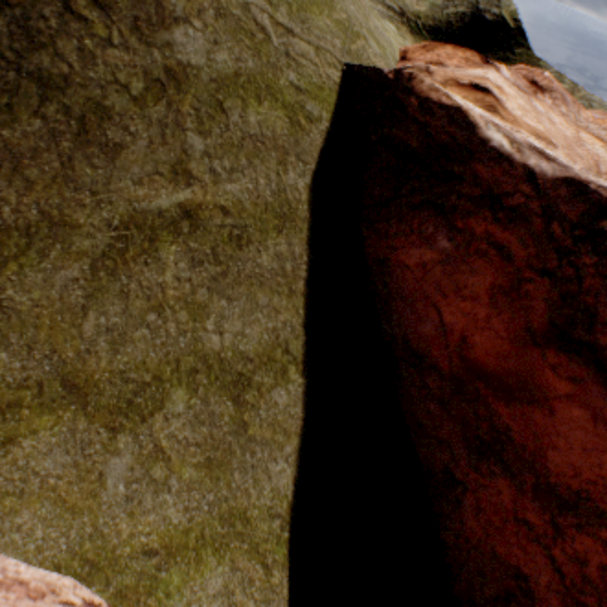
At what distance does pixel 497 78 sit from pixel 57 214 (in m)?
15.5

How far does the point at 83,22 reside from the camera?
1392cm

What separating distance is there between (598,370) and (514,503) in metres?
3.84

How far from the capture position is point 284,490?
14.5 m

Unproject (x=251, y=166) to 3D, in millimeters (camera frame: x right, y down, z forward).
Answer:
(-1454, -3776, 15493)

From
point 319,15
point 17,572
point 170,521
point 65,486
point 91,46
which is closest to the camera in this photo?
point 17,572

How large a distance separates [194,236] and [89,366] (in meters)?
3.96

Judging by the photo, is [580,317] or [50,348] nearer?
[50,348]

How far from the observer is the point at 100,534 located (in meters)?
11.9

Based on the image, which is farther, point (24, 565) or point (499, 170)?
point (499, 170)

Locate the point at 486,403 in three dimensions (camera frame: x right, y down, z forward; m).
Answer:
(4.65, 2.43, 16.24)

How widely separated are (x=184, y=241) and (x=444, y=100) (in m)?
8.58

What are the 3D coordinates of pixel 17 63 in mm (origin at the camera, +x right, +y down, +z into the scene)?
(-6974, -5853, 13097)

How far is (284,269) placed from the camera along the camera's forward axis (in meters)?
15.7

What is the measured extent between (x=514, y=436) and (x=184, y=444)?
834cm

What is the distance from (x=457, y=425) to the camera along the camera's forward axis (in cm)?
1663

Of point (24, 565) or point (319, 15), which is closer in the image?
point (24, 565)

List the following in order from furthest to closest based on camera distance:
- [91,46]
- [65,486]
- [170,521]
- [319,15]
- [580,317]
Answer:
[319,15]
[580,317]
[91,46]
[170,521]
[65,486]

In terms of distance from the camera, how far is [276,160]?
1601 cm

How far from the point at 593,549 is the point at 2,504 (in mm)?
12596

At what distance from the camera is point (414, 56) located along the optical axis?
21808 mm

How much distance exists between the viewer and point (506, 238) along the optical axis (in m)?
15.9

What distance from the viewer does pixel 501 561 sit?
15.7 m
